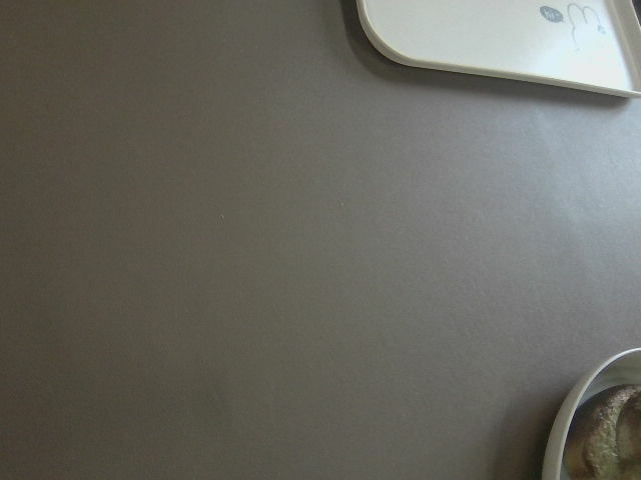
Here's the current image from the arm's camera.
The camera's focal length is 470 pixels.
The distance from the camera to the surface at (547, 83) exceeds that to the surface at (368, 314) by 0.111m.
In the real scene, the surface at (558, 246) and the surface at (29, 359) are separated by 0.326m, point to point.
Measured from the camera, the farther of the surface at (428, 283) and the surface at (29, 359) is the surface at (428, 283).
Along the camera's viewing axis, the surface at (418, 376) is 0.261m out.
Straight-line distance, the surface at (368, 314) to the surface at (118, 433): 0.135m.
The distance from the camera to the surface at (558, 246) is 0.332m.
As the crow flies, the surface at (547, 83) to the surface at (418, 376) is 0.262m.
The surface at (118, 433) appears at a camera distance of 0.199m.
